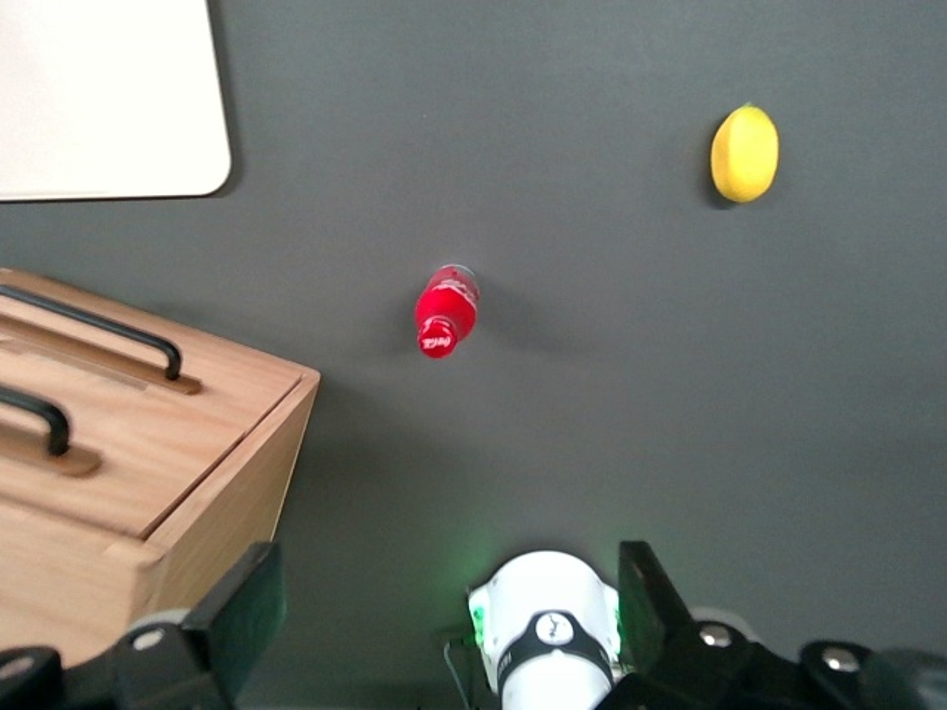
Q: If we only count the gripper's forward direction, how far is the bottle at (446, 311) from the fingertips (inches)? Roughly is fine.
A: Around 12 inches
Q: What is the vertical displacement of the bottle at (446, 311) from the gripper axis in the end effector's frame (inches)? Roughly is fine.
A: Up: 2 inches
